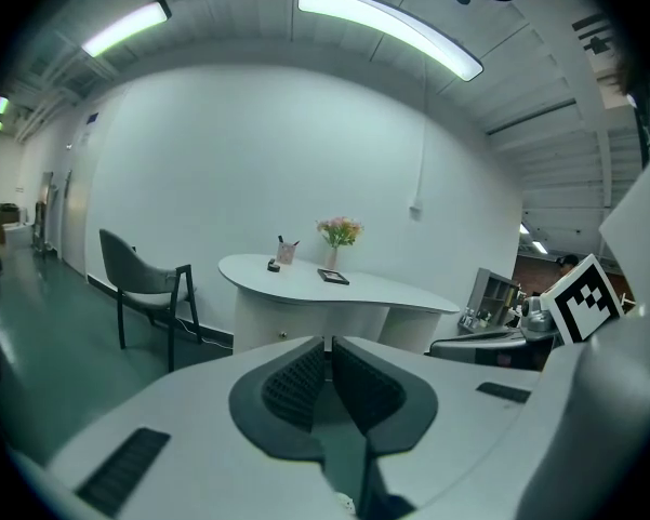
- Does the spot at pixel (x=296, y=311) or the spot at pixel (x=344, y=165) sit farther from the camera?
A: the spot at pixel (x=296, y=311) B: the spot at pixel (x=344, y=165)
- B: the spot at pixel (x=344, y=165)
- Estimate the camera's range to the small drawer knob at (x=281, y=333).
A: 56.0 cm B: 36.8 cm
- A: 56.0 cm
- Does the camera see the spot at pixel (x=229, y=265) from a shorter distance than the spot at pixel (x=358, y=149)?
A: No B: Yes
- B: Yes
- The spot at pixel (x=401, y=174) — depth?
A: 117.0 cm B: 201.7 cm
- A: 117.0 cm
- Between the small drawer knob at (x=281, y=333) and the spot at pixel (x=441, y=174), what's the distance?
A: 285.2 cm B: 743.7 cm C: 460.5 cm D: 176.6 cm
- D: 176.6 cm
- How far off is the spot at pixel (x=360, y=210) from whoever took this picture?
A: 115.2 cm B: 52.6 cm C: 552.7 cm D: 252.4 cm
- A: 115.2 cm
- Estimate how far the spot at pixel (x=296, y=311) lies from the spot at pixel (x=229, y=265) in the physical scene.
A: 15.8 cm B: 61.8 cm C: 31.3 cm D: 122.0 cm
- C: 31.3 cm
